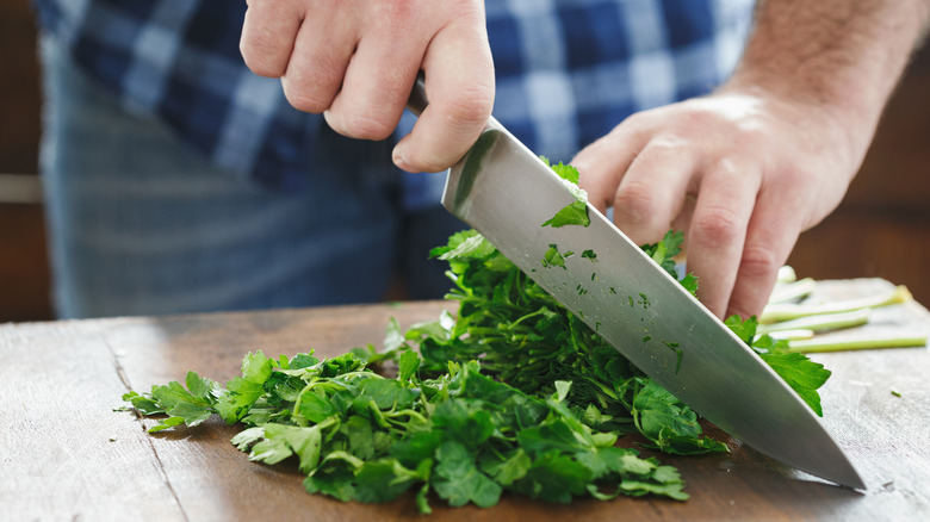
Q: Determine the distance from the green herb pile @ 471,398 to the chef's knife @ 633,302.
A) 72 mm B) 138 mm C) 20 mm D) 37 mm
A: A
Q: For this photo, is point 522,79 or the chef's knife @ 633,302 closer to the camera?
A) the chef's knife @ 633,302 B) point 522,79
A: A
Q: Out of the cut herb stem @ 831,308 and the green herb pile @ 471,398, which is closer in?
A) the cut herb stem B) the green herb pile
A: B
